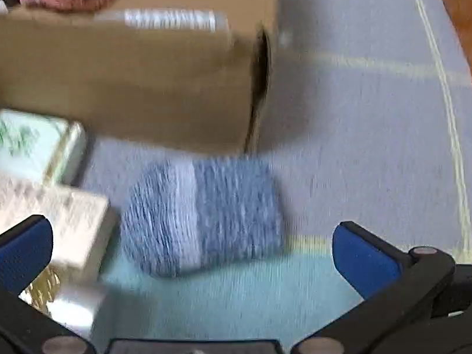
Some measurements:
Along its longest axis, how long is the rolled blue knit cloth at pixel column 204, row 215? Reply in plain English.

The overall length of the rolled blue knit cloth at pixel column 204, row 215 works out to 0.079 m.

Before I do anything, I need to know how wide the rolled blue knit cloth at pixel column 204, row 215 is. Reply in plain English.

From the image, the width of the rolled blue knit cloth at pixel column 204, row 215 is estimated at 0.054 m.

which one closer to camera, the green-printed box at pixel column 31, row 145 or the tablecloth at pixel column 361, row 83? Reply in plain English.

Looking at the green-printed box at pixel column 31, row 145 and the tablecloth at pixel column 361, row 83, the camera sits closer to the green-printed box.

